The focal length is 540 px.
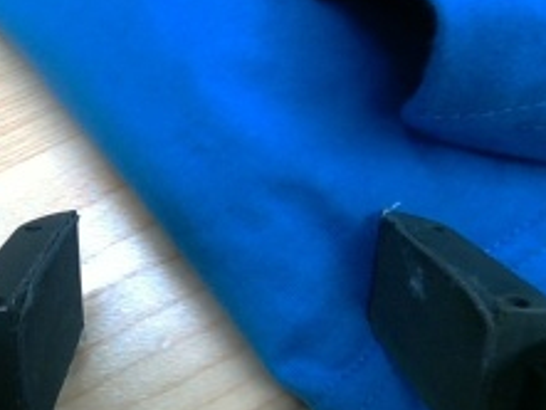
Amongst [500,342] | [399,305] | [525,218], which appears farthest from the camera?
[525,218]

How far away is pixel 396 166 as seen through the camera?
0.105 m

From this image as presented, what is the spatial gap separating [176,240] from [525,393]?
68 mm

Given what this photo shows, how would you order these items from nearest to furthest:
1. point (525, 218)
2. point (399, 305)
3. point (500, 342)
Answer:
point (500, 342)
point (399, 305)
point (525, 218)

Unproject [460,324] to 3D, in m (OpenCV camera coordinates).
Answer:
(0.024, 0.016, 0.075)

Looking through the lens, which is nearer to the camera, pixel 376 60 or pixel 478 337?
pixel 478 337

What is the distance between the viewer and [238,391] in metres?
0.103

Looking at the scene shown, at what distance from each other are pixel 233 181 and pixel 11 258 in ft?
0.133

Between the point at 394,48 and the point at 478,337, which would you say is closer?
the point at 478,337

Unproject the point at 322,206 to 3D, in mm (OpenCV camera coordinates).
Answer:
(8, 0, 98)

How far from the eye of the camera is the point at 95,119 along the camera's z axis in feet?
0.353

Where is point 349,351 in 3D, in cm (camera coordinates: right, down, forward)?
(1.3, 2.5, 9.4)

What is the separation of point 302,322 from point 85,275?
47 millimetres

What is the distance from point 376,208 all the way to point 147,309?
0.160ft

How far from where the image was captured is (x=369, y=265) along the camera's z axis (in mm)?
100

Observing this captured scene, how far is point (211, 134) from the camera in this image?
0.322 feet

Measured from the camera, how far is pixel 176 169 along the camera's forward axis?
9.7 centimetres

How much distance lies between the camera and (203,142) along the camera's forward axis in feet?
0.321

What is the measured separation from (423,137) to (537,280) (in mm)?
33

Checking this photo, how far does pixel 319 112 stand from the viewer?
0.344 feet

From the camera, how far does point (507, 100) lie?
10.4 centimetres

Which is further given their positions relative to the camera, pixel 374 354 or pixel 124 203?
pixel 124 203
